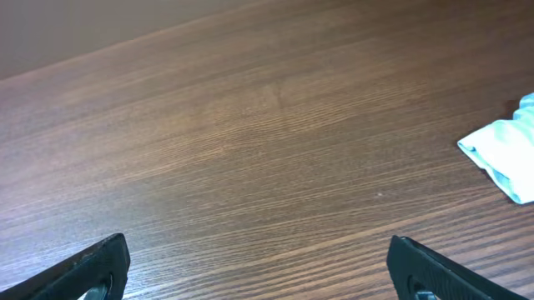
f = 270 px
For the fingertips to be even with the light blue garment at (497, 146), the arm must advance 13 centimetres.
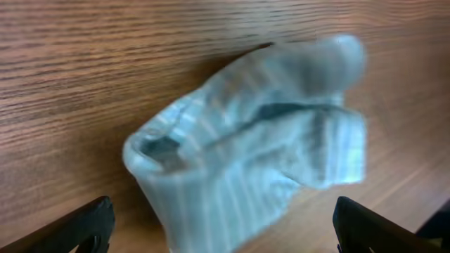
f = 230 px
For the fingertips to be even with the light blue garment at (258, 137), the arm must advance 4 centimetres.
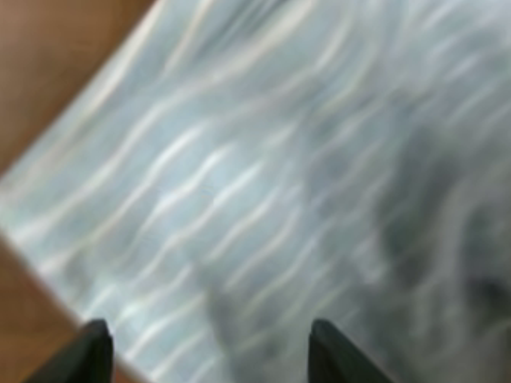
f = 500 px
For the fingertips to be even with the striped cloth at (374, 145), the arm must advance 6 centimetres.
